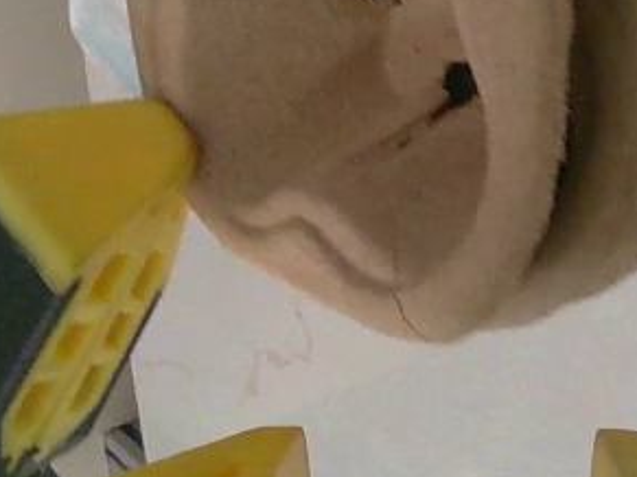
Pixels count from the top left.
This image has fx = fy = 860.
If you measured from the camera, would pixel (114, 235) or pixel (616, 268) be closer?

Pixel (616, 268).

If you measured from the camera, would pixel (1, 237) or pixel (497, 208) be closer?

Pixel (497, 208).

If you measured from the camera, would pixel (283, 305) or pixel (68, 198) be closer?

Pixel (68, 198).

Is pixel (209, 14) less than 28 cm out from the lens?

Yes.

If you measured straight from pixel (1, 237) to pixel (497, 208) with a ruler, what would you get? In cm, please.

8.3 cm.

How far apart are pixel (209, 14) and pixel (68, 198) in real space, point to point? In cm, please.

4.0 cm.

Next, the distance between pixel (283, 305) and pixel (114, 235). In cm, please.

21.7 cm.

